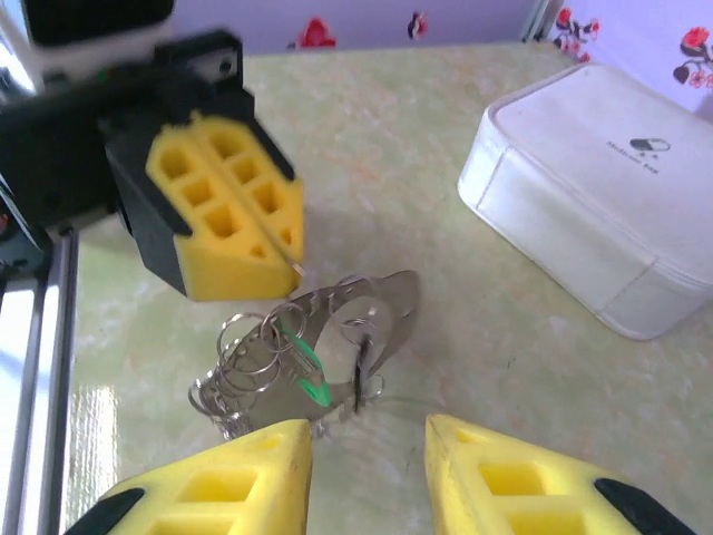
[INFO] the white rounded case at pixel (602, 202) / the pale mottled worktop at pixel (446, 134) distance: 23.0 centimeters
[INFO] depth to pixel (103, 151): 15.1 centimeters
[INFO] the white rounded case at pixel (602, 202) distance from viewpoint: 36.3 centimeters
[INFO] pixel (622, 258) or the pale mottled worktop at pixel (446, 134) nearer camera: pixel (622, 258)
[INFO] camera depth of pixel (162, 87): 14.7 centimeters
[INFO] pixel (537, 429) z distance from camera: 33.3 centimeters
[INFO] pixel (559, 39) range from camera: 75.5 centimeters
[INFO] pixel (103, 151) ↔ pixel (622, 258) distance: 36.6 centimeters
